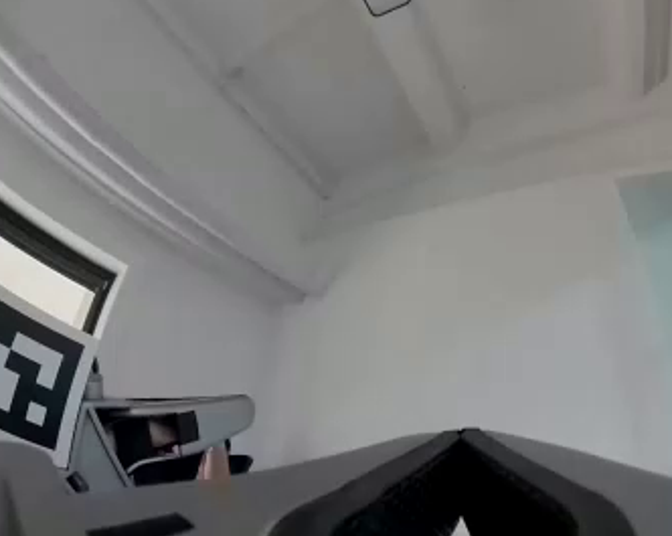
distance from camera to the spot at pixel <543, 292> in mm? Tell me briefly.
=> 1158 mm or so.
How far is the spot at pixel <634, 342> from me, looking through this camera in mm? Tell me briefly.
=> That's 791 mm.
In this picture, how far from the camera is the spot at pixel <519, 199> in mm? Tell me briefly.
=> Maybe 1475 mm.
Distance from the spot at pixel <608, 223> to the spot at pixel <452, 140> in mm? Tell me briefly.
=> Straight line: 1446 mm.
